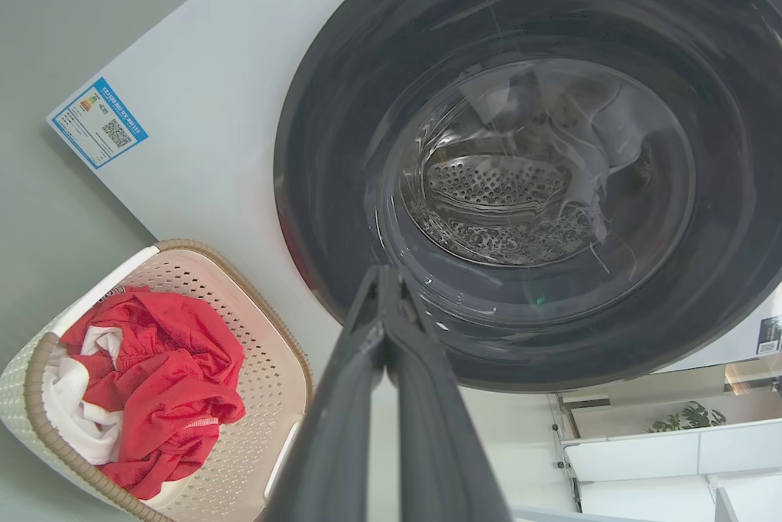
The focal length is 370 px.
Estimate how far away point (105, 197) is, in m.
0.469
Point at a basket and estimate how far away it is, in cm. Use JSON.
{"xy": [223, 494], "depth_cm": 43.9}
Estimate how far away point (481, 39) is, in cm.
26.3
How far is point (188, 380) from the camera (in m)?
0.380
